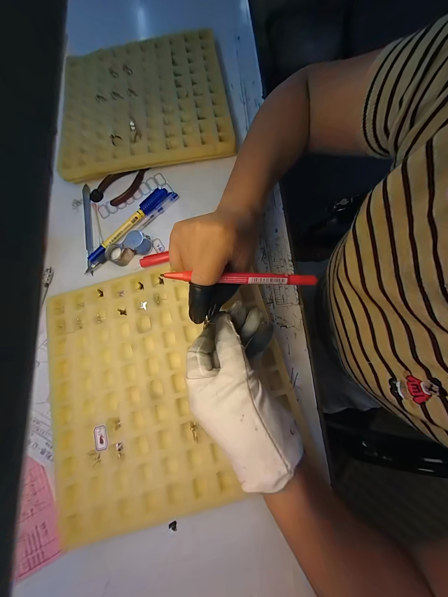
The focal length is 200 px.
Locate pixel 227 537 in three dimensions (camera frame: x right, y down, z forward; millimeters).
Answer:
(5, 274, 234)

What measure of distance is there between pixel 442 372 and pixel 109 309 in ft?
1.07

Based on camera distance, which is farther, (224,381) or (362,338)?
(362,338)

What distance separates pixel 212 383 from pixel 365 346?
0.550ft

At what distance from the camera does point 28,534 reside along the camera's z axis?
0.702 feet

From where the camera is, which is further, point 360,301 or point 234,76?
point 234,76

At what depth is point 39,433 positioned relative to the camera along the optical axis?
9.12 inches

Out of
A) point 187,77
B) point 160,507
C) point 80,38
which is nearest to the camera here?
point 160,507

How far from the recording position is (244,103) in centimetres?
32.9

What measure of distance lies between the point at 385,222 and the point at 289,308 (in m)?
0.12

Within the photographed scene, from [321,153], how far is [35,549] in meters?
0.57

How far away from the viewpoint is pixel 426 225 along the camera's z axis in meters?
0.17

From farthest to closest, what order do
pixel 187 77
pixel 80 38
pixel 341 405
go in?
pixel 80 38
pixel 341 405
pixel 187 77

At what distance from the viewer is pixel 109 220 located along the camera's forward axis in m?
0.29

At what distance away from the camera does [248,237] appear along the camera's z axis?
18.1 centimetres

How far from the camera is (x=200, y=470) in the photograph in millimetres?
206

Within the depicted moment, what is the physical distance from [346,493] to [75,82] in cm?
104.5

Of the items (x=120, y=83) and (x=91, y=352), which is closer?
(x=91, y=352)

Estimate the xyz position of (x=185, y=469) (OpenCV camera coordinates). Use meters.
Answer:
(-0.038, 0.172, 0.205)

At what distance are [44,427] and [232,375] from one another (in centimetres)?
24.5

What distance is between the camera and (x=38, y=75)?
355mm

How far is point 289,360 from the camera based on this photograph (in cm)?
23.6

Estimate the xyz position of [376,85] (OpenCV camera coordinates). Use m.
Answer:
(0.142, -0.198, 0.189)
